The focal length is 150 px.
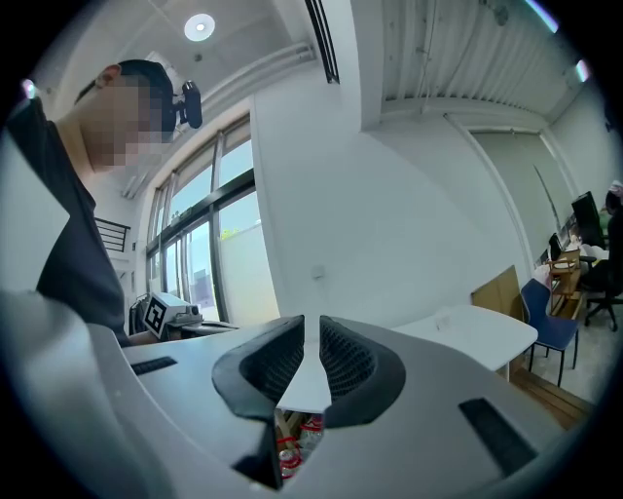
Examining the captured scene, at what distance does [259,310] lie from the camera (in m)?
1.427

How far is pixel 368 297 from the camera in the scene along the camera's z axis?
943mm

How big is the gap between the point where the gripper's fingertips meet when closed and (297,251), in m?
1.018

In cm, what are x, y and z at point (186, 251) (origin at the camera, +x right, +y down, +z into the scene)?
(-195.5, 6.2, 186.5)

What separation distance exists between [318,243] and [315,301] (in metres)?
0.430

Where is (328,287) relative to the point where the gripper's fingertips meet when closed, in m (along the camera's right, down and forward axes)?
(0.121, 0.232, 0.914)

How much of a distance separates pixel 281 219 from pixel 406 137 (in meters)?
1.389

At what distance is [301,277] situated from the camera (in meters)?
1.079

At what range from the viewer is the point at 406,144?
1.029 meters

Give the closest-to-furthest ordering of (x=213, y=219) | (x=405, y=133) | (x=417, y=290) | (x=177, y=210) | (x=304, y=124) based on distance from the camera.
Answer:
(x=417, y=290) < (x=405, y=133) < (x=304, y=124) < (x=213, y=219) < (x=177, y=210)

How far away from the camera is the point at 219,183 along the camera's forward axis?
195.2 centimetres

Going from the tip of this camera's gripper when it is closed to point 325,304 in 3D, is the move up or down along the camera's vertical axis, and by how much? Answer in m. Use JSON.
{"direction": "down", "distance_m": 0.351}

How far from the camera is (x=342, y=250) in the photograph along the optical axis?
3.409 ft

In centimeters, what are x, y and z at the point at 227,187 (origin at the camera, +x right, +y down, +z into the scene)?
(-114.5, -81.2, 173.2)

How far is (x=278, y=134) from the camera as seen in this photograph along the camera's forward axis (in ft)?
4.582

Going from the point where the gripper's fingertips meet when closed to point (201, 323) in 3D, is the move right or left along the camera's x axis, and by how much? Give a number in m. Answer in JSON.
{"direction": "left", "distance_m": 0.215}

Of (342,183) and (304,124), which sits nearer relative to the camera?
(342,183)

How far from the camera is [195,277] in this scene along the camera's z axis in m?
1.730

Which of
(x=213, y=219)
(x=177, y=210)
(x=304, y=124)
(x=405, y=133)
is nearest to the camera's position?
(x=405, y=133)

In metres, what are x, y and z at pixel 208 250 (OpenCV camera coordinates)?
(-1.377, 0.040, 1.713)

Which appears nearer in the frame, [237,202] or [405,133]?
[405,133]

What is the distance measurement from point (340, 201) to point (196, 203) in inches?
87.10

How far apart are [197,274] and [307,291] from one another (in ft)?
5.620

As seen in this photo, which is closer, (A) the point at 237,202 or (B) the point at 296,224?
(B) the point at 296,224

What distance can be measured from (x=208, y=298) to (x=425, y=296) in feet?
7.459

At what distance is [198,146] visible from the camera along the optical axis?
7.661 feet

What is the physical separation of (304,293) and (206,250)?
5.078 ft
